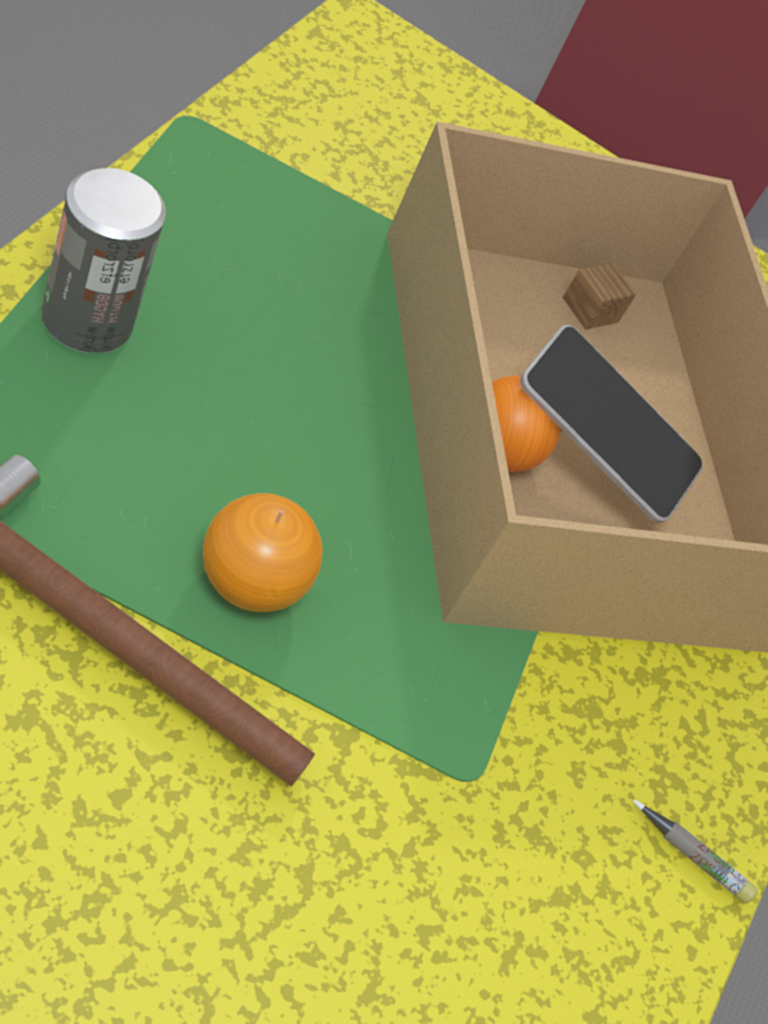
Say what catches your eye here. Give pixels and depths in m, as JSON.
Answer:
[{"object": "phone", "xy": [612, 423], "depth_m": 1.122}, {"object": "marker", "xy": [701, 855], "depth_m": 0.999}]

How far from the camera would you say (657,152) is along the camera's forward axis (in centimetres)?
273.9

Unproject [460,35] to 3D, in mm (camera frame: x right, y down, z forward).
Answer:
(143, -890, 2873)

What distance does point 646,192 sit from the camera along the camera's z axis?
1.26 metres

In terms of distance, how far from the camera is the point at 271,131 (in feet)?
4.29

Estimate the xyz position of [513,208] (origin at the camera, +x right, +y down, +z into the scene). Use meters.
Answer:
(0.106, -0.248, 1.259)

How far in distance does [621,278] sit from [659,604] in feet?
1.09

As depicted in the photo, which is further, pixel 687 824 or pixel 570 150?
pixel 570 150

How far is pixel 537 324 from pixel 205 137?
12.40 inches

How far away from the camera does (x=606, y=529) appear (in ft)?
3.24

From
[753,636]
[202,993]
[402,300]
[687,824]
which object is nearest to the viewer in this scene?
[202,993]

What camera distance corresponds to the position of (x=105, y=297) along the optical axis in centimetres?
104.6

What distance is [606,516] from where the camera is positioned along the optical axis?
116.0 centimetres

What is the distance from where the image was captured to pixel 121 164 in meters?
1.23

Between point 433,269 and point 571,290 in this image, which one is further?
point 571,290

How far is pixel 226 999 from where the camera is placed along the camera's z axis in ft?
2.81

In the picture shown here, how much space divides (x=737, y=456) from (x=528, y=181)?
276mm
